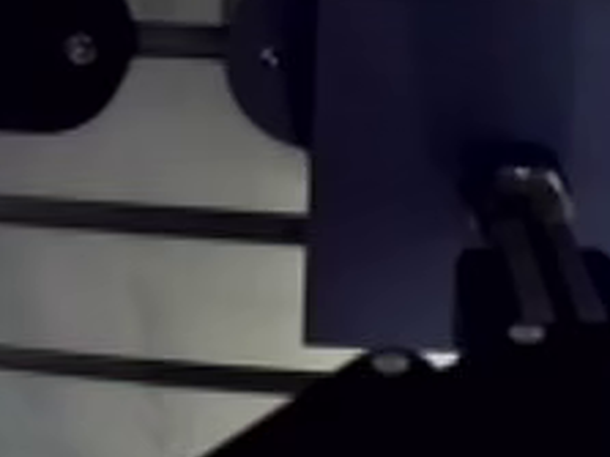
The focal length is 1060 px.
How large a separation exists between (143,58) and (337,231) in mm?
87

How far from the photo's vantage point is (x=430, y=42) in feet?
0.579

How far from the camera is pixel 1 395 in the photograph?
1.009ft

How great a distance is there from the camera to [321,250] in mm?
195

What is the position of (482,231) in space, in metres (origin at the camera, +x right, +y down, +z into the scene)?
(0.030, 0.001, 0.176)

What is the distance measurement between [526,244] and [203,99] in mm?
117

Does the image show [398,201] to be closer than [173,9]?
Yes

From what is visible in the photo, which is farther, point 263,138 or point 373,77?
point 263,138

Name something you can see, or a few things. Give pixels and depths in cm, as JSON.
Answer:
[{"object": "block", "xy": [449, 72], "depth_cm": 17.9}]

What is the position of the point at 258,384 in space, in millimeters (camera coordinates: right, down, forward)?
(-14, 45, 304)

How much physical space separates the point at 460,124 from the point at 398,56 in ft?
0.056

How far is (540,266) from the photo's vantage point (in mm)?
157

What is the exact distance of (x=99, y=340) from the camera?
0.295 meters

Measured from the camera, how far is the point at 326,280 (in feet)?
0.651

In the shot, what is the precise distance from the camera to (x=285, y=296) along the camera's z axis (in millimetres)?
285

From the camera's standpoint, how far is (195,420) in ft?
1.011

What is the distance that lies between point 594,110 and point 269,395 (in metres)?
0.153
